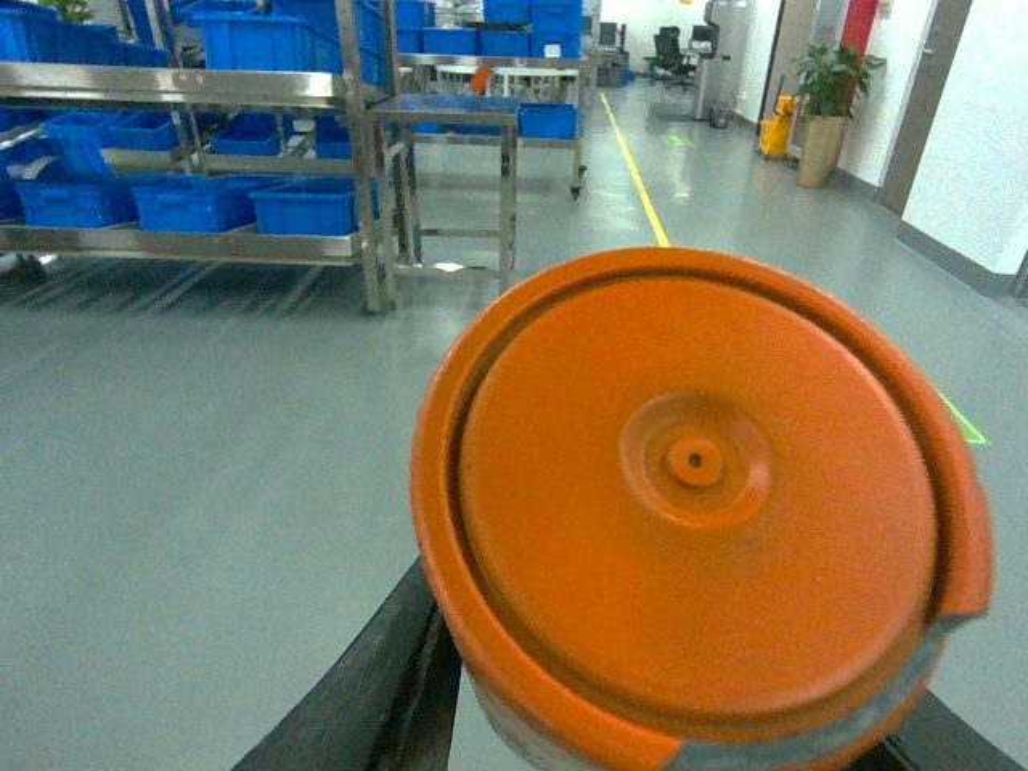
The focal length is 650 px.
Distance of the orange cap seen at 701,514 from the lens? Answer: Around 6.6cm.
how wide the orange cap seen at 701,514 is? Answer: Around 5.6cm.
